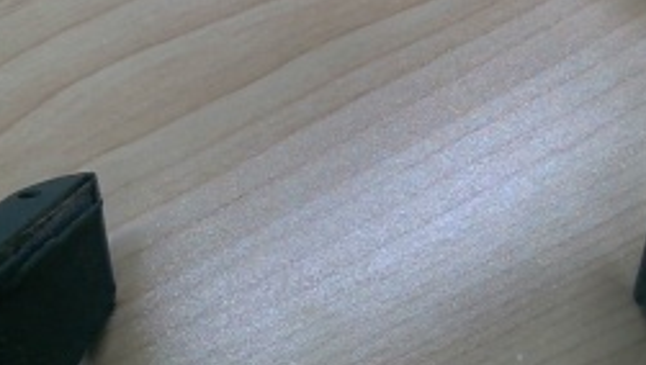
(1) How far into the scene is the point at (572,348), counting from the camera? Use millimetres. Digits only.
Solution: 96
(2) Which one's further back, the point at (153,111) or the point at (16,304)?
Solution: point at (153,111)
(3) depth from camera for the point at (549,214)
Use millimetres. Digits only.
Solution: 107
